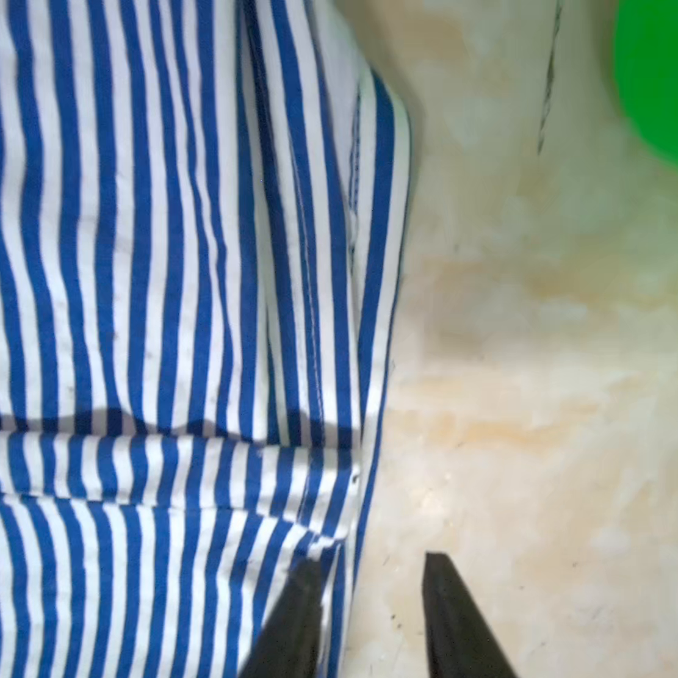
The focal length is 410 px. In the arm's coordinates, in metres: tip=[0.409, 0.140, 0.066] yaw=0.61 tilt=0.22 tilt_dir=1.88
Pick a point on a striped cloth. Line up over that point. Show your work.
Striped cloth: pixel (94, 196)
Going straight down, the gripper lands at: (356, 474)
Error right in the image ~ -0.072 m
Error up in the image ~ 0.084 m
Image right, in the arm's axes = (cos(yaw), sin(yaw)) = (cos(0.61), sin(0.61)) = (0.820, 0.573)
Image up, in the arm's axes = (-sin(yaw), cos(yaw)) = (-0.573, 0.820)
Move = error right * image right + error up * image up = -0.072 * (0.820, 0.573) + 0.084 * (-0.573, 0.820) = (-0.107, 0.028) m
Goal = tip + move = (0.409, 0.140) + (-0.107, 0.028) = (0.302, 0.168) m
Distance to move = sqrt((-0.107)**2 + 0.028**2) = 0.111 m
Lined up to begin with (within 0.02 m)? 0.111 >= 0.02, so no
